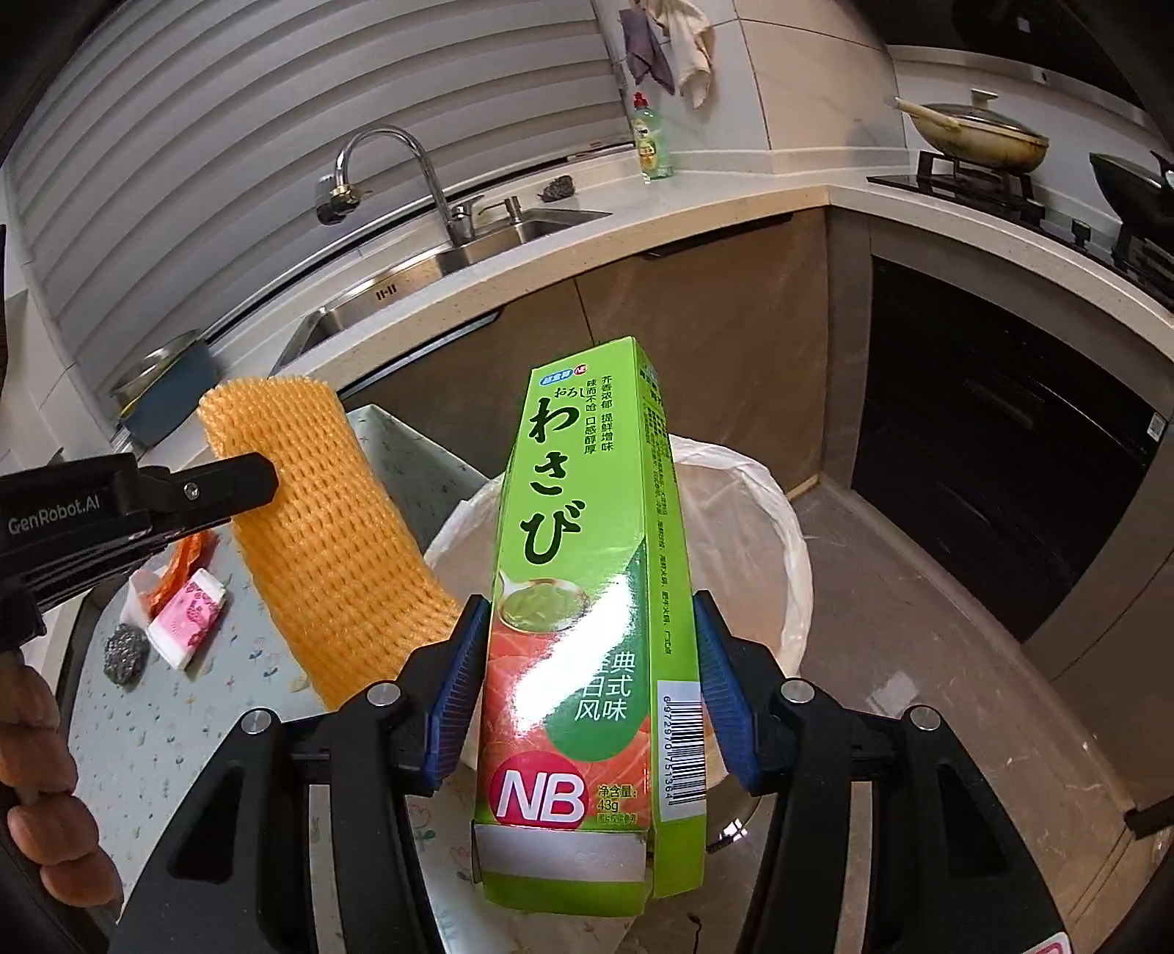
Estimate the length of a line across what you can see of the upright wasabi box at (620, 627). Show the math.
True size ≈ 5.0 cm
Edges: (491, 627), (694, 627)
Size in pixels = 694 - 491 = 203 px
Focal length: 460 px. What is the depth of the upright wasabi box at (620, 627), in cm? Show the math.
Distance from the camera = focal length * true size / size in pixels = 460 * 5.0 / 203 = 11.3 cm
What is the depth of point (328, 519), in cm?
14.6
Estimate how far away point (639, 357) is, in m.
0.148
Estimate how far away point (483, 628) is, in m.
0.108
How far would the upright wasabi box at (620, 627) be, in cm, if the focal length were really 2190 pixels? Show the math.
Distance from the camera = focal length * true size / size in pixels = 2190 * 5.0 / 203 = 53.9 cm
